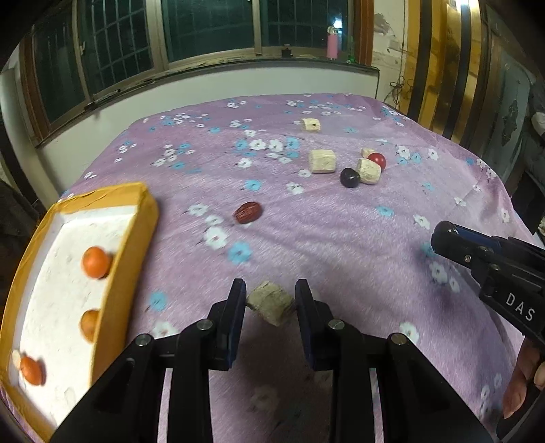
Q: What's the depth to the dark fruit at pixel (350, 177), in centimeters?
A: around 22.6 centimeters
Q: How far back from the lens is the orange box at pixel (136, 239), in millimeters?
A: around 163 millimeters
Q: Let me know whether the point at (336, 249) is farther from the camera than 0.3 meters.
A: no
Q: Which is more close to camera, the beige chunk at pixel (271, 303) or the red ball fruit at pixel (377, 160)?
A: the beige chunk
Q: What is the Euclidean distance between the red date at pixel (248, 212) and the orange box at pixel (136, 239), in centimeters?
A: around 10.9 centimeters
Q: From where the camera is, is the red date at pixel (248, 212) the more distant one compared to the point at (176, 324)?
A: yes
